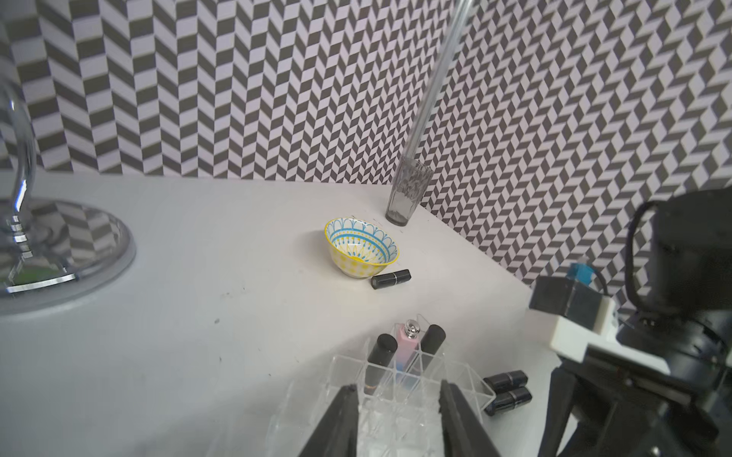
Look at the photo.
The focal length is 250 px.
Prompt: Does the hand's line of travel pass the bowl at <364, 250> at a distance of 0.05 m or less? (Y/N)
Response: N

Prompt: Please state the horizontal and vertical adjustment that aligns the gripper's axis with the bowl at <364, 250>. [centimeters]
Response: left: 4.1 cm, down: 12.2 cm

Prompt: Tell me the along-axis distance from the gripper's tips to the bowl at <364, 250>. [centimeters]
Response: 33.6 cm

